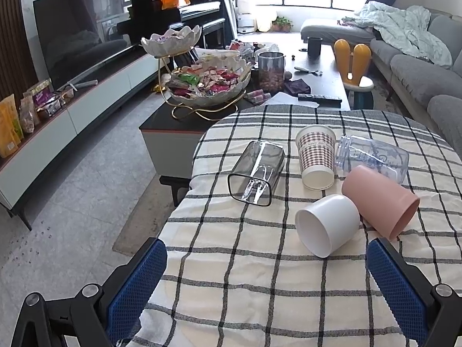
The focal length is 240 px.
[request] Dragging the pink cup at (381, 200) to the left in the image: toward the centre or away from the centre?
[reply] toward the centre
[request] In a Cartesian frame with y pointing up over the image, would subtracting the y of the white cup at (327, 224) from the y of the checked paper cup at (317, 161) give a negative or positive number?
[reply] positive
